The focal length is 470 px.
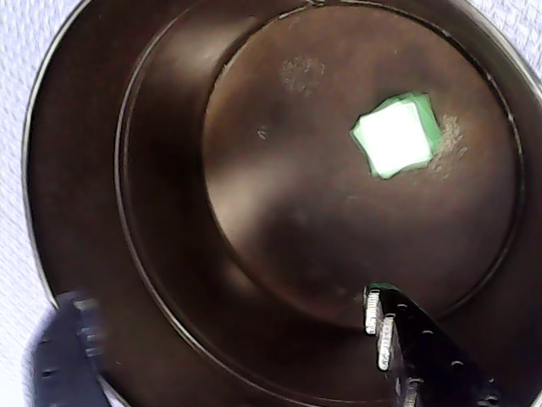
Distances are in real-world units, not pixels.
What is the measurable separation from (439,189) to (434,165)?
1.0 cm

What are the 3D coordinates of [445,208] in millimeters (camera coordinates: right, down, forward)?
(59, 3, 187)

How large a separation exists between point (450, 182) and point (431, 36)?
6.1 centimetres

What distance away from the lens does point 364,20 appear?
177mm

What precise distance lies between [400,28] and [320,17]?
0.03 m

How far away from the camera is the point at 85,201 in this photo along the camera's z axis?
6.92 inches

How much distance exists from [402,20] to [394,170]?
62 millimetres

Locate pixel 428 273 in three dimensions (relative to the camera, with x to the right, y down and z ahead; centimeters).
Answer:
(5.4, 3.2, 19.5)

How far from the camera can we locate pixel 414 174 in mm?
188

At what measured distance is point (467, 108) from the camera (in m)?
0.17

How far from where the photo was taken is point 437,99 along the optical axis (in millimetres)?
175

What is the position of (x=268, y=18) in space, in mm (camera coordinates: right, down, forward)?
(-16, -80, 190)

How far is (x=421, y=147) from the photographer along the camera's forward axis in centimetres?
17.8

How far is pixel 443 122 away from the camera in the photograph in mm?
178

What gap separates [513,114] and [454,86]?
2.7 cm

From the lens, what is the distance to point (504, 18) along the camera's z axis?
15.0 cm

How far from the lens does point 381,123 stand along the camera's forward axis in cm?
18.1
